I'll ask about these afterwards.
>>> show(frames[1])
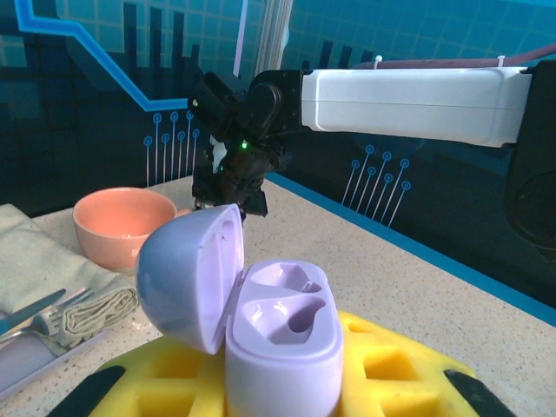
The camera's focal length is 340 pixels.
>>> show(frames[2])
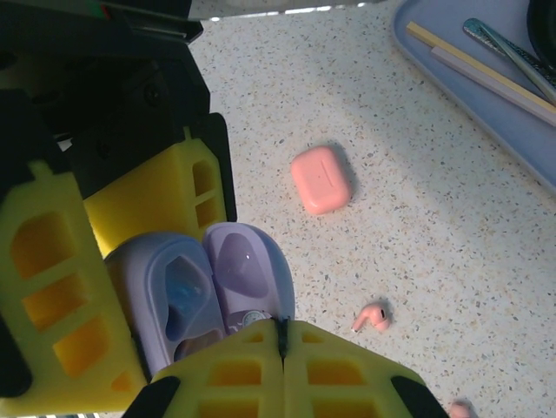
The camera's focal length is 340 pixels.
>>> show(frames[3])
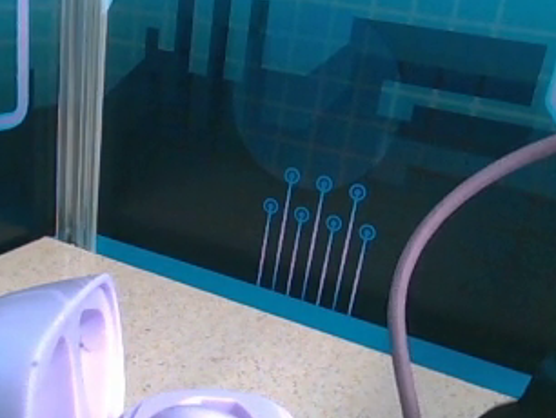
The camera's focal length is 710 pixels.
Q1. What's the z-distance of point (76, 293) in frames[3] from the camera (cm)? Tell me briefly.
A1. 6.9cm from the camera.

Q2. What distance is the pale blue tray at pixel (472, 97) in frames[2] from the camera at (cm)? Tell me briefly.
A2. It's about 29.9cm away.

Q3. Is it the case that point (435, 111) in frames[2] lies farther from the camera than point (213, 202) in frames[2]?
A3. yes

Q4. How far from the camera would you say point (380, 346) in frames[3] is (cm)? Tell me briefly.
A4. That's 73.1cm.

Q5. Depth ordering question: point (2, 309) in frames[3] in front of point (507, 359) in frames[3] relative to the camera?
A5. yes

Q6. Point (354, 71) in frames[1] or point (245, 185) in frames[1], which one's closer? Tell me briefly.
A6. The nearer one is point (354, 71) in frames[1].

